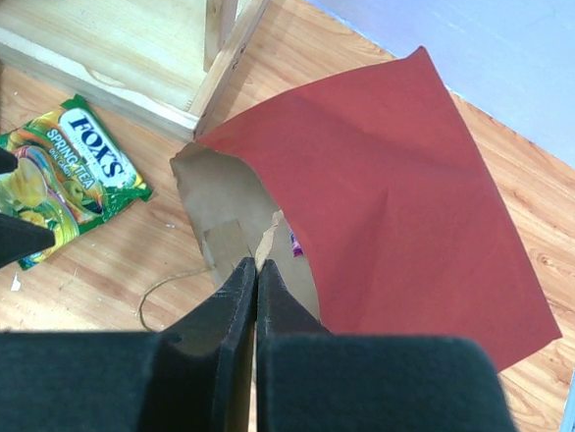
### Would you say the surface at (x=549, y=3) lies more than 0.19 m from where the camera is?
yes

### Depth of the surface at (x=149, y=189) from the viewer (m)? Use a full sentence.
In this image, the depth of the surface at (x=149, y=189) is roughly 0.400 m.

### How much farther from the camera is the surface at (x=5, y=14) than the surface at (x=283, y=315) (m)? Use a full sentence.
How much farther the surface at (x=5, y=14) is than the surface at (x=283, y=315) from the camera: 0.326 m.

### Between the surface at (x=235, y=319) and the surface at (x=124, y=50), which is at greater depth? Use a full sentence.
When the surface at (x=235, y=319) and the surface at (x=124, y=50) are compared by camera distance, the farther is the surface at (x=124, y=50).

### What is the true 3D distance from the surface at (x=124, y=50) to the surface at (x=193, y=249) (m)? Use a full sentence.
The direct distance between the surface at (x=124, y=50) and the surface at (x=193, y=249) works out to 0.247 m.

